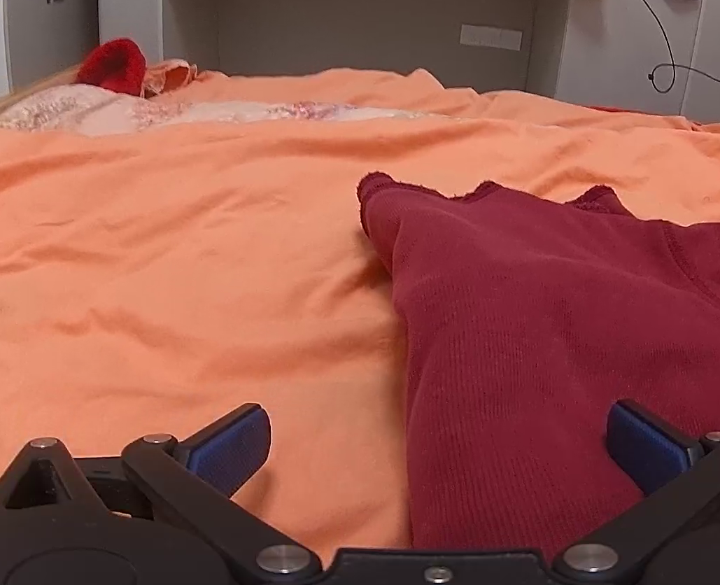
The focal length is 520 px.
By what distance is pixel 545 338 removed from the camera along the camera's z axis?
15.7cm

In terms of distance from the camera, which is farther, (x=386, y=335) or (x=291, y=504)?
(x=386, y=335)

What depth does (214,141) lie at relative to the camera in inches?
17.28

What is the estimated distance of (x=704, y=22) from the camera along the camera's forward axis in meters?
1.276

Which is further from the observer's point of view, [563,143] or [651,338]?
[563,143]

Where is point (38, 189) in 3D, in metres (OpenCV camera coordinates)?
(-0.280, -0.084, 0.384)

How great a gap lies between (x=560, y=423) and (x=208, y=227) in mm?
275

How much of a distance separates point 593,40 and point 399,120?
1278mm

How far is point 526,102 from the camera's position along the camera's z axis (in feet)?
3.299

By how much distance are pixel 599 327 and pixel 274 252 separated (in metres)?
0.203

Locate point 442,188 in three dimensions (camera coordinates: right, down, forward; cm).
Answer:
(6.2, -8.0, 39.4)

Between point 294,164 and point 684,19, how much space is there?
5.218ft

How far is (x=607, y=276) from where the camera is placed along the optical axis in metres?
0.182

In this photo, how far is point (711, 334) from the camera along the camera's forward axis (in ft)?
0.556

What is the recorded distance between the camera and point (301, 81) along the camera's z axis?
3.423 feet

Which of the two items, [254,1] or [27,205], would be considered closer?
[27,205]

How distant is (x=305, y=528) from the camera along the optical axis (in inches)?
5.90

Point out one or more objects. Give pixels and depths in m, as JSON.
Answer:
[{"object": "bed", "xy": [118, 255], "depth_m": 0.324}]
